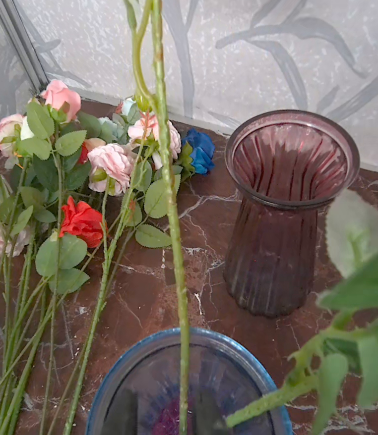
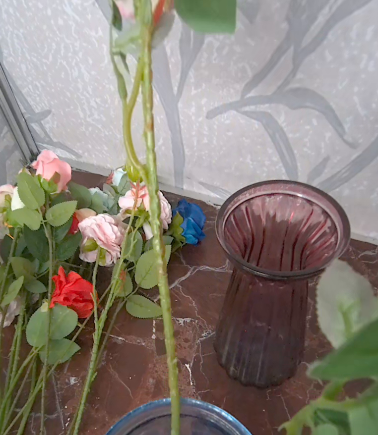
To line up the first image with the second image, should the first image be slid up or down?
Down

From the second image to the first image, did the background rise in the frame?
Yes

